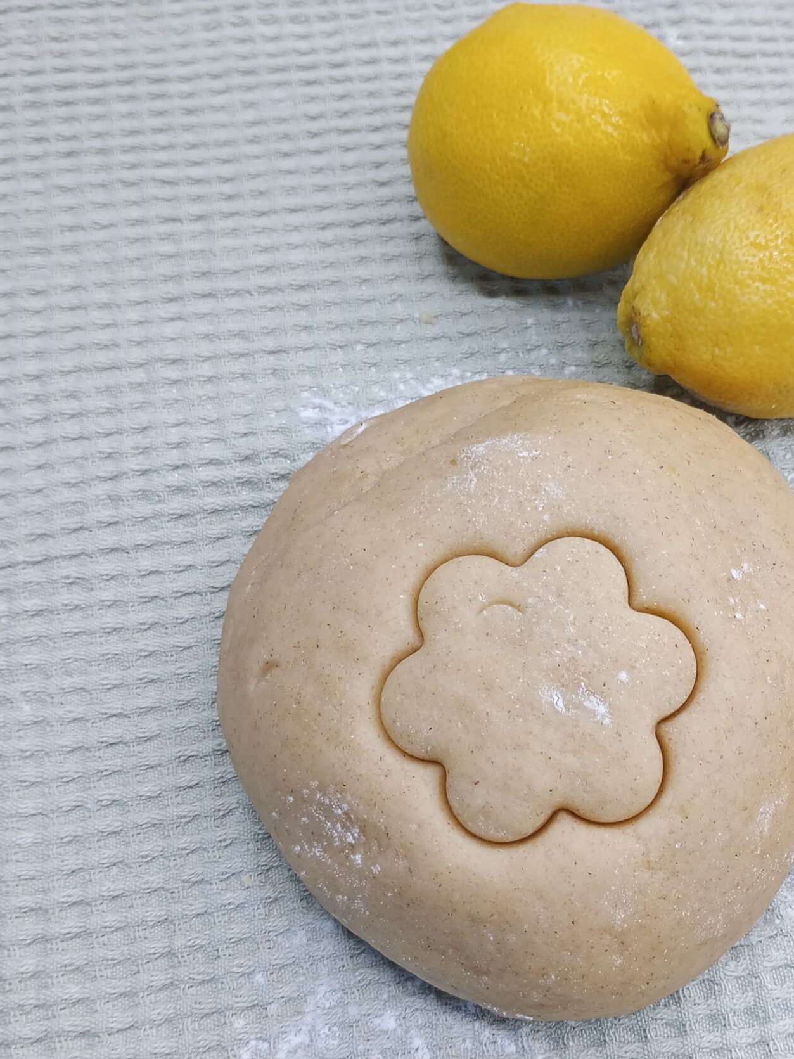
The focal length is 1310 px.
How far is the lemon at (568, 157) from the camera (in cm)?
31.4
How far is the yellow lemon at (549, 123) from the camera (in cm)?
31.4
